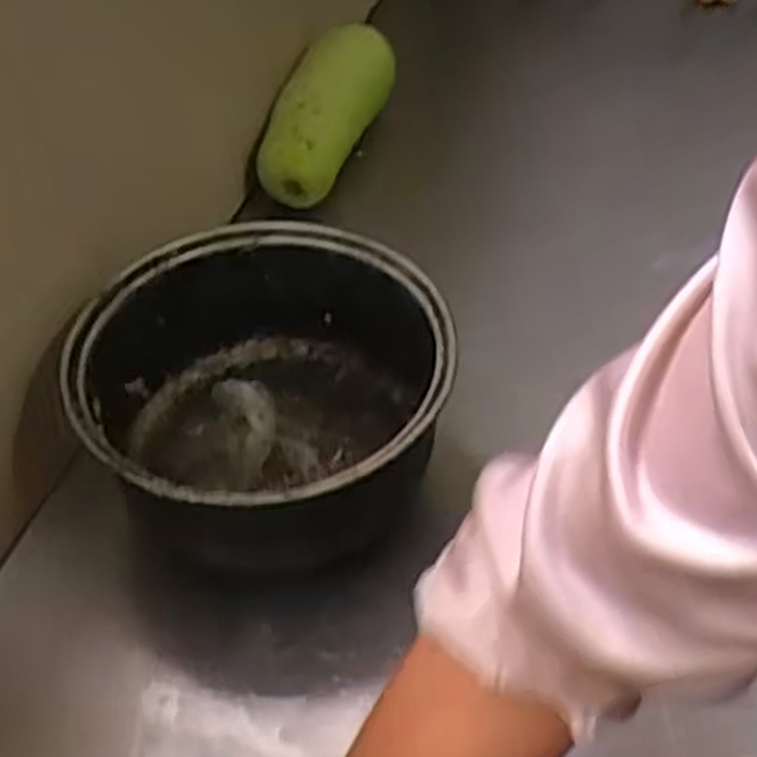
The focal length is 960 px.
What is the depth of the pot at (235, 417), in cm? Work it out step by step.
Opposite edges: (59, 386), (452, 386)
Physical size: about 23.3 cm
Apparent size = 452 - 59 = 393 px
Distance = focal length * physical size / apparent size = 960 * 23.3 / 393 = 56.9 cm
